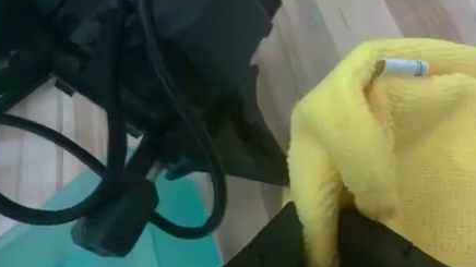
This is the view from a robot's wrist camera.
Operator: Exercise: find the lateral displacement from the fingertips to the yellow towel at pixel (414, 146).
Robot: right by 3.1 centimetres
Operator: Along the hand's up/down axis, how far is the yellow towel from the gripper's pointing line?
Robot: up by 1.8 centimetres
Operator: Estimate depth: the yellow towel.
Robot: 11.2 centimetres
